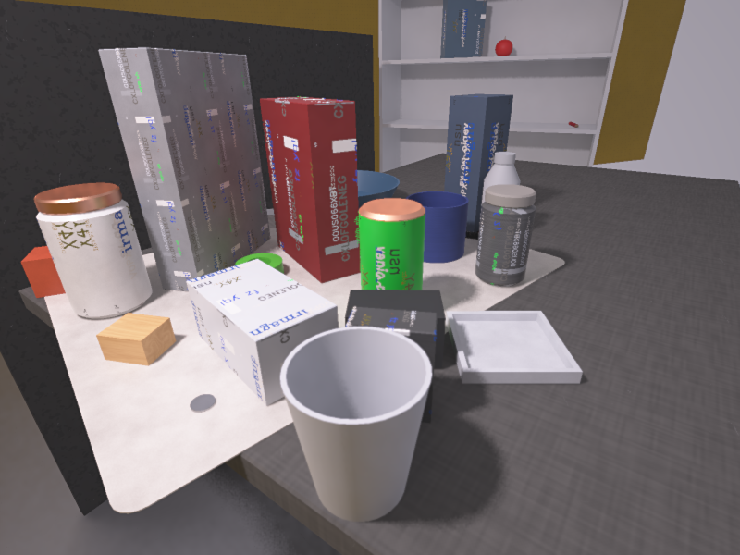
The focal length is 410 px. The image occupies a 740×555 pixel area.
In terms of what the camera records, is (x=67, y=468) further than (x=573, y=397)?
Yes

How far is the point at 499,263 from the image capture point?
49.4 centimetres

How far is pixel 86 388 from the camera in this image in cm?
35.7

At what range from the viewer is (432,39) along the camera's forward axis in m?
1.75

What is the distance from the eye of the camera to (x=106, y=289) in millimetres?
445

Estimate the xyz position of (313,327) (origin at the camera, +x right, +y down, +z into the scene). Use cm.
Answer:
(-4.7, 4.1, 34.0)

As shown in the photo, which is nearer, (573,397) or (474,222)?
(573,397)

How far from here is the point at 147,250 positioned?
646 millimetres

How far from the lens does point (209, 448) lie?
11.70 inches

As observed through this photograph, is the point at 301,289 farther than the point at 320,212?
No

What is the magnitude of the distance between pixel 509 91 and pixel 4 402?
2140 mm

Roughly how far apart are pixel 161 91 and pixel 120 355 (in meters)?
0.26

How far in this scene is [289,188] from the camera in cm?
54.2

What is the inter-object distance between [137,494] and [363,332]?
0.585 ft

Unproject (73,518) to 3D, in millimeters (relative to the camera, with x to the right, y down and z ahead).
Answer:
(-699, 568, 975)

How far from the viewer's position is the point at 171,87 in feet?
1.41

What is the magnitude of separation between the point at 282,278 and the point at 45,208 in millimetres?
243
